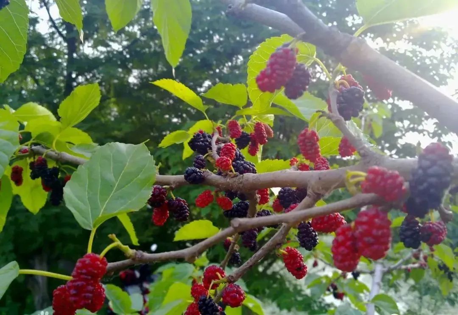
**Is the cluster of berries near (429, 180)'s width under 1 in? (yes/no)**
Yes

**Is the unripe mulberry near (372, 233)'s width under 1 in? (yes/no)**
Yes

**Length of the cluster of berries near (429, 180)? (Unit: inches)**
~1.1 in

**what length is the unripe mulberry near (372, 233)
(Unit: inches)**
~0.8 in

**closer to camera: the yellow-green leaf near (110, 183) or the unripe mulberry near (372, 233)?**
The unripe mulberry

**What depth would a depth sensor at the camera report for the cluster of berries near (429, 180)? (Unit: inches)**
~8.4 in

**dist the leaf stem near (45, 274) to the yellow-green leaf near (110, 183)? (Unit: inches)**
~2.2 in

